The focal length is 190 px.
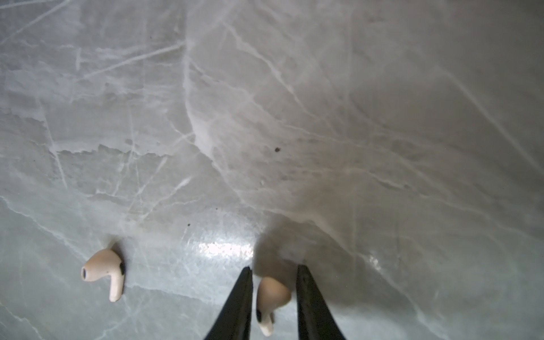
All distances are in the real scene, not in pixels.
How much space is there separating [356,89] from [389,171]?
0.117 feet

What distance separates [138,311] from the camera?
0.400 ft

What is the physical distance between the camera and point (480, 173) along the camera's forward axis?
0.077 meters

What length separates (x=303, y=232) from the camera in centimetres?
9.4

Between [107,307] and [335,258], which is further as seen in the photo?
[107,307]

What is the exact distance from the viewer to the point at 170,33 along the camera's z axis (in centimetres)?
9.2

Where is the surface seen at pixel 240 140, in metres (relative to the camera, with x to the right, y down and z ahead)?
(-0.014, -0.013, 0.093)

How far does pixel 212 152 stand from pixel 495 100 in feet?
0.391

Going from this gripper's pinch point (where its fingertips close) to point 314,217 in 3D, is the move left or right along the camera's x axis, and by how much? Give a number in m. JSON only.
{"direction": "right", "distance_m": 0.020}

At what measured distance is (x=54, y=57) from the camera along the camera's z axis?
10.6 centimetres

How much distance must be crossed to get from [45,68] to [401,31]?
18.3cm

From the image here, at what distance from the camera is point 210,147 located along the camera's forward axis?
97 mm

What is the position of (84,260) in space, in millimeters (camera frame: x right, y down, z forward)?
(-122, 55, 124)

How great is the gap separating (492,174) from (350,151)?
0.180 feet

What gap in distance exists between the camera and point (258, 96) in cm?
8.9

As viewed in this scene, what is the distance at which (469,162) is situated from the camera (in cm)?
7.7

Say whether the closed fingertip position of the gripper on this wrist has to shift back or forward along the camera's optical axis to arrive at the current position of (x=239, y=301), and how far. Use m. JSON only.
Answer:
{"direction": "back", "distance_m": 0.022}

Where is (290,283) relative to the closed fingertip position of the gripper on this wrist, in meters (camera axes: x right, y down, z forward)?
(0.010, 0.005, 0.004)

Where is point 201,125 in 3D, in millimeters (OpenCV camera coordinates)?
(-35, -21, 96)

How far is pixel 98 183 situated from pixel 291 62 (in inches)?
4.99

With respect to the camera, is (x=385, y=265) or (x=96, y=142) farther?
(x=96, y=142)

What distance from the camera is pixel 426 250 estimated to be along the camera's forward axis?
0.085 meters

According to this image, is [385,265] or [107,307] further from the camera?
[107,307]

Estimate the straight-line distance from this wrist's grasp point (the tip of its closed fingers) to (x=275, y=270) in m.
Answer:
0.005

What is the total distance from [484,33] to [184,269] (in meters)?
0.169
